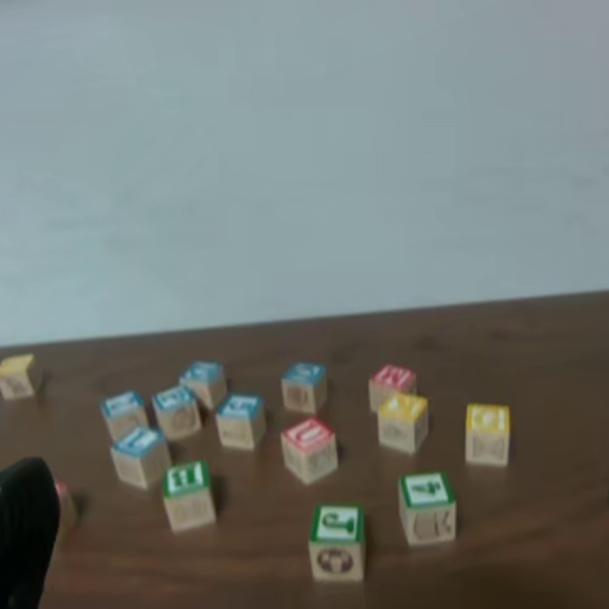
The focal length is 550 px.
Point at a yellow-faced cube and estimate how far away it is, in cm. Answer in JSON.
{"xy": [486, 416], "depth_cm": 40.5}
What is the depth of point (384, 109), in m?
0.56
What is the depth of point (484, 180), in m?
0.59
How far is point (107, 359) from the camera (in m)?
0.60
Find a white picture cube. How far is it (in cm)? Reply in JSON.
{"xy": [141, 449], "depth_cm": 40.5}
